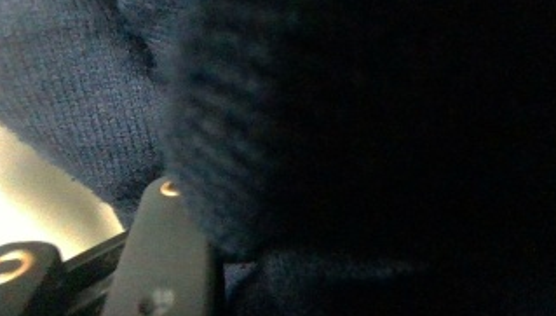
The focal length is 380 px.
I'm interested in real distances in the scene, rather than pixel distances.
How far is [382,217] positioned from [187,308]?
35 millimetres

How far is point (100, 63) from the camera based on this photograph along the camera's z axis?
10.5 cm

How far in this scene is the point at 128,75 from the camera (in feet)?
0.342

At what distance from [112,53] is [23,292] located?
0.064 m

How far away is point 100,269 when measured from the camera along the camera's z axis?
0.082 meters

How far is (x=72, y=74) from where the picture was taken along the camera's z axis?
0.105 metres

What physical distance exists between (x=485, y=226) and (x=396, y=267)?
15mm

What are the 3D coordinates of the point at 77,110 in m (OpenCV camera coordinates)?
(-0.053, -0.013, 0.105)

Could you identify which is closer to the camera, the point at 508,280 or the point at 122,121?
the point at 508,280

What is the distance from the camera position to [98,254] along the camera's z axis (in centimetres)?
8.1

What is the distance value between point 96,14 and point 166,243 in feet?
0.225

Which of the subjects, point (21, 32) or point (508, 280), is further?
point (21, 32)

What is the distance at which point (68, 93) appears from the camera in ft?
0.344

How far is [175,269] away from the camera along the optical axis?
69mm

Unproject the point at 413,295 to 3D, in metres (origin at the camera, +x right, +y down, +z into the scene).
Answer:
(0.022, 0.022, 0.059)

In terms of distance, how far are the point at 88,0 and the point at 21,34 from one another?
0.019 metres

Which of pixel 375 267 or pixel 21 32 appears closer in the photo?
pixel 375 267

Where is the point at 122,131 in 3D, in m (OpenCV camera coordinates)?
(-0.041, -0.007, 0.105)

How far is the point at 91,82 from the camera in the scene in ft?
0.343

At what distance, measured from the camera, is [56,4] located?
0.342 feet

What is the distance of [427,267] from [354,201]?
0.63 inches
